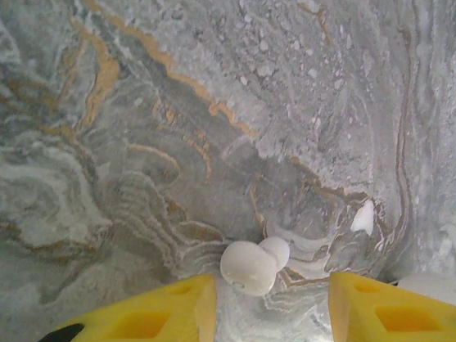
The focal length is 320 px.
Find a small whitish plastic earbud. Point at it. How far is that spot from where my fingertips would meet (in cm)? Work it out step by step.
Where the fingertips would meet: pixel (270, 289), depth: about 9.3 cm
Small whitish plastic earbud: pixel (250, 266), depth: about 10.2 cm
Forward = object depth - fingertip depth = 10.2 - 9.3 = 0.9 cm
Right of the fingertips: about -0.6 cm
Down from the fingertips: about -0.4 cm
Straight-line distance = sqrt(forward^2 + right^2 + down^2) = sqrt(0.9^2 + (-0.6)^2 + (-0.4)^2) = 1.2 cm
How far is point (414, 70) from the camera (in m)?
0.166
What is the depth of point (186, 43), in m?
0.086
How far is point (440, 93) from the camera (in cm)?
19.1
